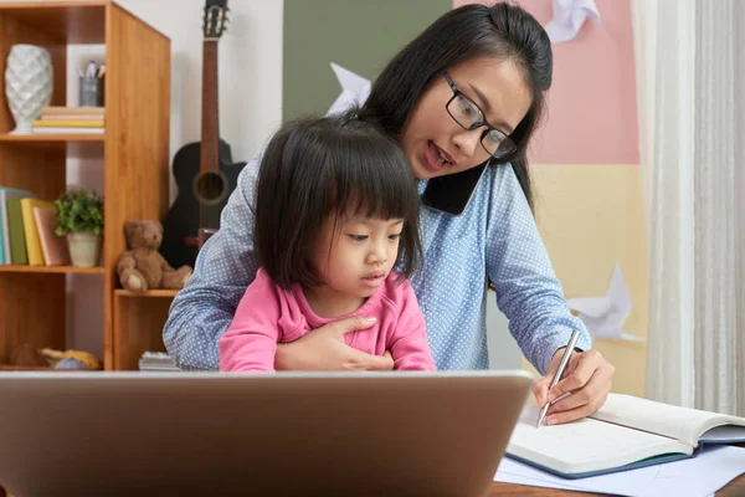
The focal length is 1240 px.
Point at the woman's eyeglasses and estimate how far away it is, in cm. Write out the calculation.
Position in the image: (477, 121)
Edge pixels: (443, 73), (507, 155)
Size in the image = sqrt((507 - 443)^2 + (155 - 73)^2) = 104 px
Physical size: about 13.4 cm
Distance = focal length * physical size / size in the image = 1240 * 13.4 / 104 = 159.8 cm
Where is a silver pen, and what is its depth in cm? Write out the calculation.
Position in the image: (559, 373)
Edge pixels: (538, 426), (576, 331)
Size in the image = sqrt((576 - 538)^2 + (426 - 331)^2) = 102 px
Physical size: about 12.1 cm
Distance = focal length * physical size / size in the image = 1240 * 12.1 / 102 = 147.1 cm
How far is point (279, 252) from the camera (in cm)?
143.9
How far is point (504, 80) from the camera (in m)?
1.609
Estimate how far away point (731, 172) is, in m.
2.366
